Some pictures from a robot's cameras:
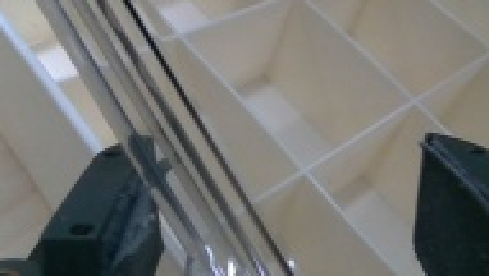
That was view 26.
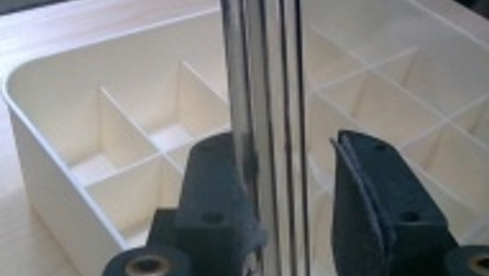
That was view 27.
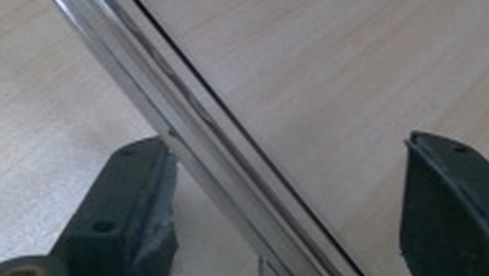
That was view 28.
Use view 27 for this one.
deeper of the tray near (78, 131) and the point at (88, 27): the point at (88, 27)
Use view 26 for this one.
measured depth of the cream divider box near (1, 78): 16.5 centimeters
